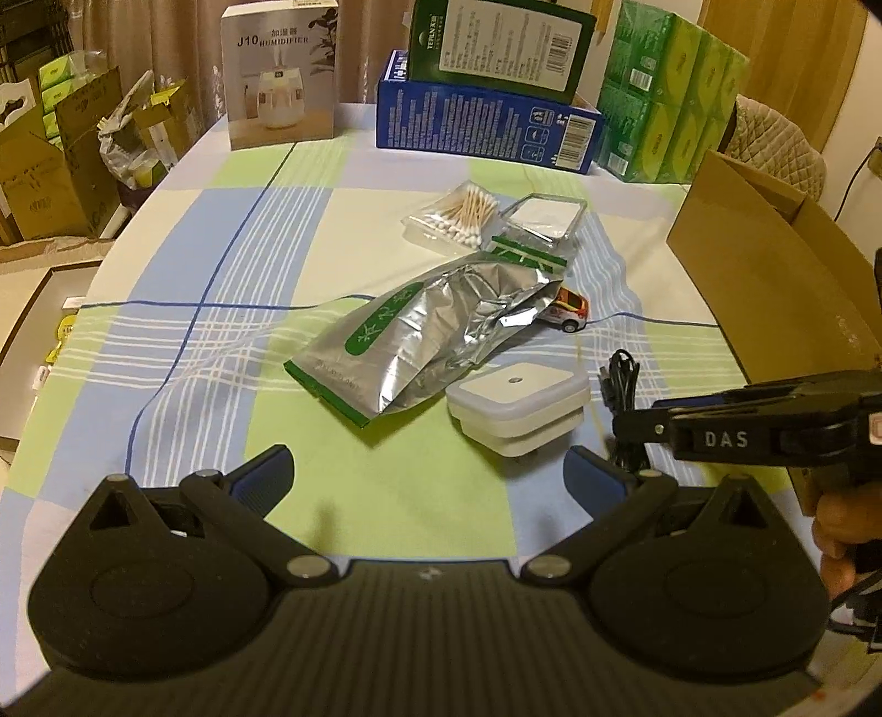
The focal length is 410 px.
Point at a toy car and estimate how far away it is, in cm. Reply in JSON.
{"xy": [568, 309], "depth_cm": 29.6}
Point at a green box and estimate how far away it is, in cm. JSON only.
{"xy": [528, 48], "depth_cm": 36.3}
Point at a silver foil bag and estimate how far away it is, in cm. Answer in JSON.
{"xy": [393, 352], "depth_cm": 23.2}
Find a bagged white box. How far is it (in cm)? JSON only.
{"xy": [277, 46], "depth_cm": 34.8}
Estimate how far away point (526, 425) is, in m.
0.19
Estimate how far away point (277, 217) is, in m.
0.35
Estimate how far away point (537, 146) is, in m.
0.46
